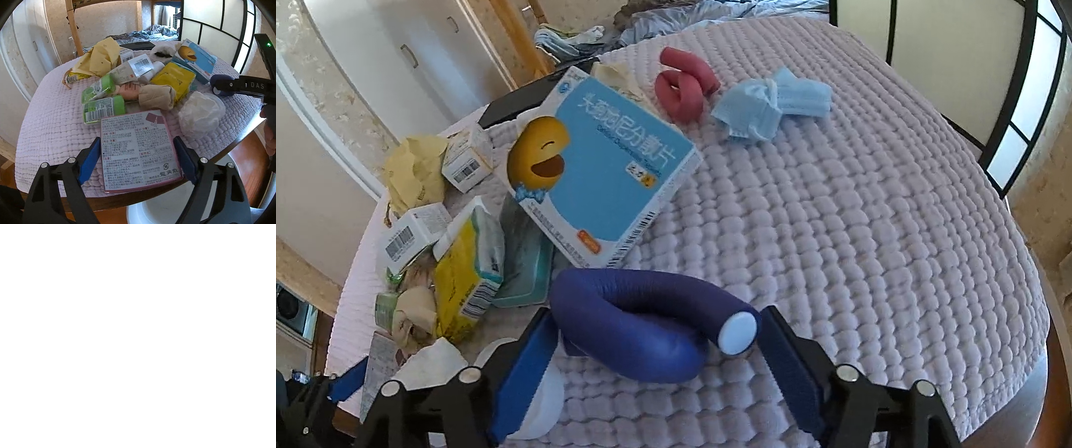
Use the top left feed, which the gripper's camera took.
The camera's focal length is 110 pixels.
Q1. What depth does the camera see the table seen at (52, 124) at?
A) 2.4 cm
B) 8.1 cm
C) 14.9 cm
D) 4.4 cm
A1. C

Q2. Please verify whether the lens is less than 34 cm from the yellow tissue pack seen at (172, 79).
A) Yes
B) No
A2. A

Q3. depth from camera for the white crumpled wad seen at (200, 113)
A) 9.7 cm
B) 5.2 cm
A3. A

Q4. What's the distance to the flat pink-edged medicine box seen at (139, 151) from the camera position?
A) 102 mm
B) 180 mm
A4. A

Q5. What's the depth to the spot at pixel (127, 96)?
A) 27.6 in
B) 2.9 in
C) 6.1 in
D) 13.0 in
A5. C

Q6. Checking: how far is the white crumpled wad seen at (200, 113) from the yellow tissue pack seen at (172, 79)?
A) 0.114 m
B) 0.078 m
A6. B

